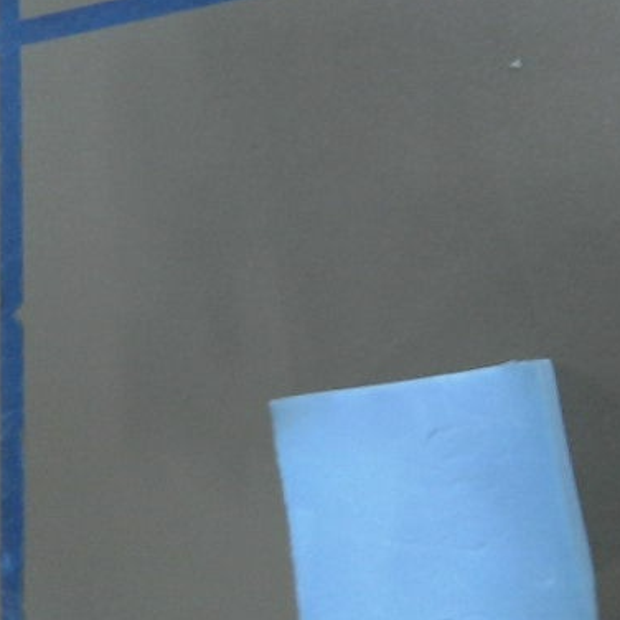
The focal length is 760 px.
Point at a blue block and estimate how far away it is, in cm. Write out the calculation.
Pixel: (437, 535)
Endpoints: (292, 540), (578, 502)
Apparent size = √((578 − 292)² + (540 − 502)²) = 289 px
Real size ≈ 6.3 cm
Depth = focal length × real size / apparent size = 760 × 6.3 / 289 = 16.6 cm
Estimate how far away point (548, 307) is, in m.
0.216
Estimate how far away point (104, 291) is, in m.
0.255
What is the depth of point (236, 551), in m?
0.232
